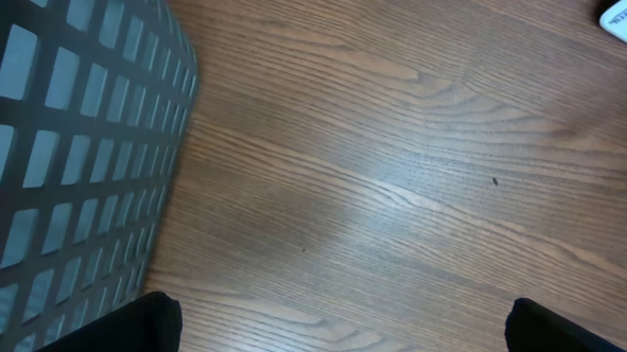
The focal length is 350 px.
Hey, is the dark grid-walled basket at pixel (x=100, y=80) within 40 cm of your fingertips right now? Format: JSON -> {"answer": true}
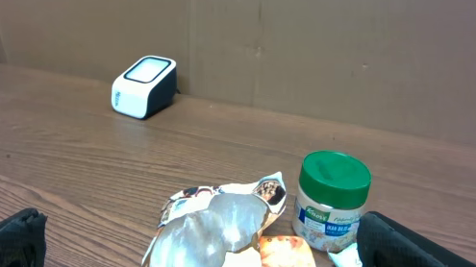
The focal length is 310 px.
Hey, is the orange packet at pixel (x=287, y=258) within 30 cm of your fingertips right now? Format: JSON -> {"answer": true}
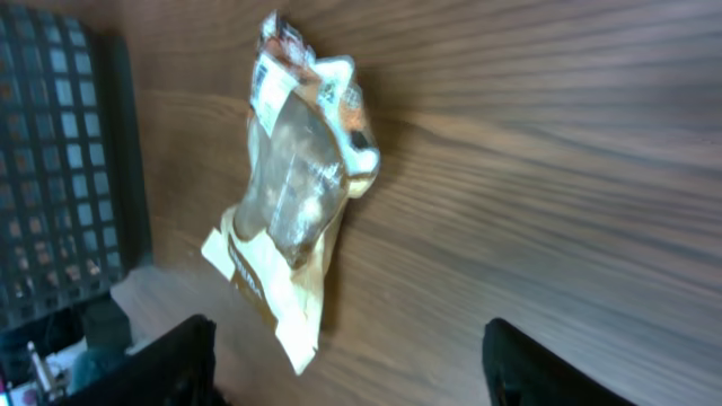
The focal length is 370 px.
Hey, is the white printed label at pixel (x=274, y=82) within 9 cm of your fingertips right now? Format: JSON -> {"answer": false}
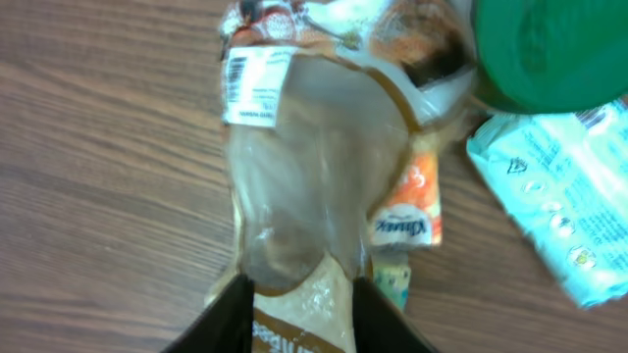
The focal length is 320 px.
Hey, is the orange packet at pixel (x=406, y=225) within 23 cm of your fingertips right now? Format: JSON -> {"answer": true}
